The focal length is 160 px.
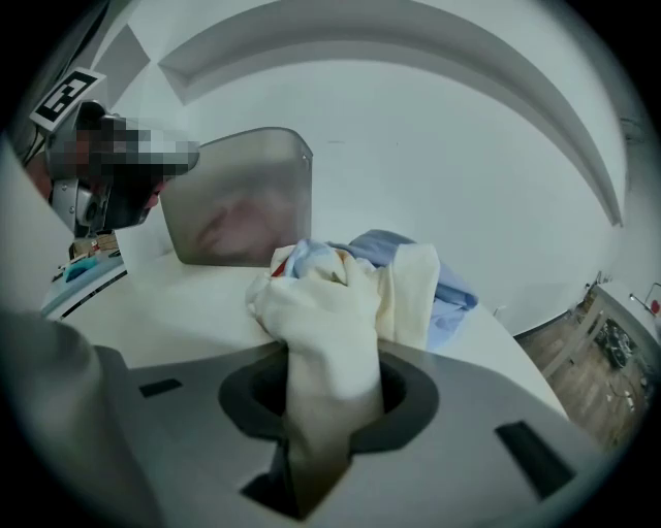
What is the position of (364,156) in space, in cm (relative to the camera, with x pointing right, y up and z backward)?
(9.5, 29.5, -38.2)

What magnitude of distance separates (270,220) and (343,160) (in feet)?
0.96

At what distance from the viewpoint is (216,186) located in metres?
0.22

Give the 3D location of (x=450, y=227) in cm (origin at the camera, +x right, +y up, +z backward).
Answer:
(40.2, 11.5, -43.8)

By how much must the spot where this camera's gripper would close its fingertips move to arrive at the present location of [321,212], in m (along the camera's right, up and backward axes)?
(-0.017, 0.200, -0.348)

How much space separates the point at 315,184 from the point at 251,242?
26.5 centimetres

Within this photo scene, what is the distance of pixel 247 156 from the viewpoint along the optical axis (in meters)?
0.20

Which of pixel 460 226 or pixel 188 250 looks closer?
pixel 188 250

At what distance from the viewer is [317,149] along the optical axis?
1.253 feet

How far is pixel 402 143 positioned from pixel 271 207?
0.41 m

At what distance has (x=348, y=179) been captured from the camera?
0.41m

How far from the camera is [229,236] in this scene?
0.26m

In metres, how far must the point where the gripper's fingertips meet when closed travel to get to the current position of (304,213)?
0.22

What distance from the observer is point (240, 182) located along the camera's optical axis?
215 millimetres

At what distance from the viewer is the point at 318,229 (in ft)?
1.56

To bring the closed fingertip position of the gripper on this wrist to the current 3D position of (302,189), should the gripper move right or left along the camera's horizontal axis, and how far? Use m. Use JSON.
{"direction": "left", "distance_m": 0.041}

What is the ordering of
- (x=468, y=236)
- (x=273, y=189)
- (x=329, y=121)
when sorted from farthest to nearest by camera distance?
(x=468, y=236)
(x=329, y=121)
(x=273, y=189)

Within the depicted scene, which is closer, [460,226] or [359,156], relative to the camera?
[359,156]

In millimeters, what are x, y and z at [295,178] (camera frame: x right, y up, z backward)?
(-55, 136, -234)

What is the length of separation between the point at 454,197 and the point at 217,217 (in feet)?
2.08

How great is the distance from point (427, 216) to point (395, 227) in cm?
11.1

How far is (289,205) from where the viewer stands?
24.6cm

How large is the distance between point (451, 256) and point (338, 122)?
56.8 cm

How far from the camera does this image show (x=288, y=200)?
0.790 ft

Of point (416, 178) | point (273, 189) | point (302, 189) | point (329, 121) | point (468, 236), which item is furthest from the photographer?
point (468, 236)
